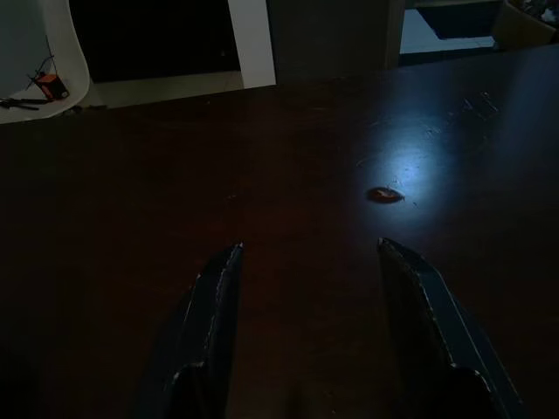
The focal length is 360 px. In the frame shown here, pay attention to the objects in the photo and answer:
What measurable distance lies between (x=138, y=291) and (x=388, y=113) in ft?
0.96

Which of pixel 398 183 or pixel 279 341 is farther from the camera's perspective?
pixel 398 183

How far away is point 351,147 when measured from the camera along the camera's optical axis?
334 mm

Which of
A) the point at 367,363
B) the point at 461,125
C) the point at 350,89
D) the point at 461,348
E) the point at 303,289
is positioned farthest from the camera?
the point at 350,89

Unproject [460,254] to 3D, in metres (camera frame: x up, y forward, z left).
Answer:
(-0.030, 0.229, -0.116)

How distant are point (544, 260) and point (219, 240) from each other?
21.4cm

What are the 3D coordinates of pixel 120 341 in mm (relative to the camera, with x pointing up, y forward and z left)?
(-78, 207, 94)

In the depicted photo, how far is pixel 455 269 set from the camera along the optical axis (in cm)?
22.2

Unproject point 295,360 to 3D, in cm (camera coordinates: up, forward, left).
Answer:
(-8.0, 18.8, -0.7)

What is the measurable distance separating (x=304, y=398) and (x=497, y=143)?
0.28 meters

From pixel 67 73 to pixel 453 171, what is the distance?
125.2cm

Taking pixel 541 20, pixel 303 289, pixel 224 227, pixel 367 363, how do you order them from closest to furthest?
pixel 367 363 → pixel 303 289 → pixel 224 227 → pixel 541 20

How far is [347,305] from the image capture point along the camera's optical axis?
0.21 meters

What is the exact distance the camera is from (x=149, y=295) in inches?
9.04

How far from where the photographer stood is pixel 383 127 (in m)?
0.36

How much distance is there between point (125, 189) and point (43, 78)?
3.602 ft

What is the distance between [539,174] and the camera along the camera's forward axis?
0.922 ft

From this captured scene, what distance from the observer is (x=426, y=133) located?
339 mm

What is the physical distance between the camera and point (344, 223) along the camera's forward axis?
0.26 m

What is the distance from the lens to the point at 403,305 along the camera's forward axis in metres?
0.09

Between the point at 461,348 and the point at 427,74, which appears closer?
the point at 461,348

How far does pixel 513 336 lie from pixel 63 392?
0.24 m

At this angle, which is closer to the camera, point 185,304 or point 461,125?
point 185,304
